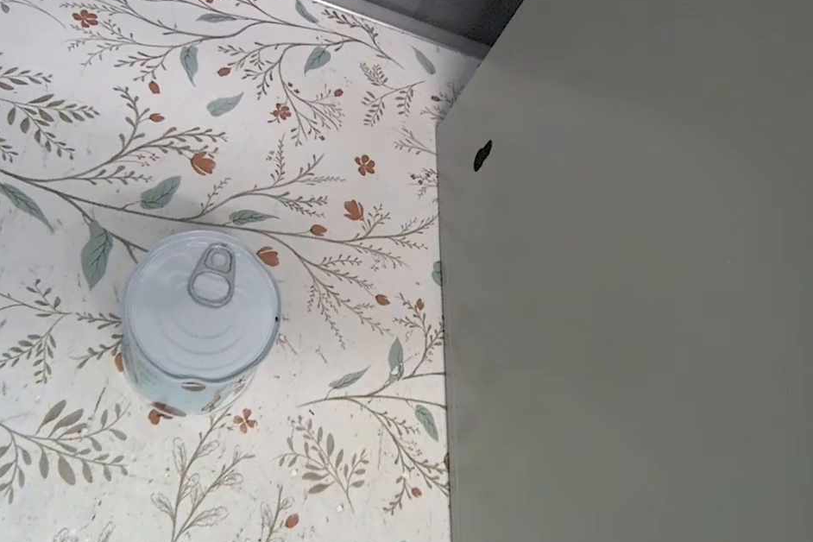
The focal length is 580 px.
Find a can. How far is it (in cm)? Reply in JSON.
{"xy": [201, 293], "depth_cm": 28.2}
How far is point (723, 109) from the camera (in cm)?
21.0
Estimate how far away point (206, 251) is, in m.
0.292
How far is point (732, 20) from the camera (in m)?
0.214
